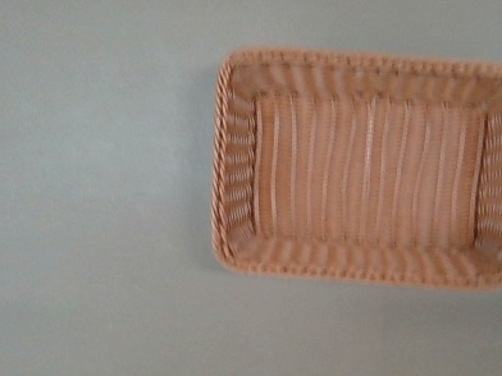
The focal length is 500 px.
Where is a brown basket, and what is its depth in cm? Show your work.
Location: (234, 173)
Opposite edges: (362, 280), (379, 56)
Apparent span = √((379 − 362)² + (280 − 56)²) = 225 px
Actual span ≈ 24.5 cm
Distance from the camera = focal length × actual span / apparent span = 500 × 24.5 / 225 = 54.4 cm
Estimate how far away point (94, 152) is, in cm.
60.6
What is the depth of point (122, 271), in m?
0.623
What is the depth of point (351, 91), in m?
0.576
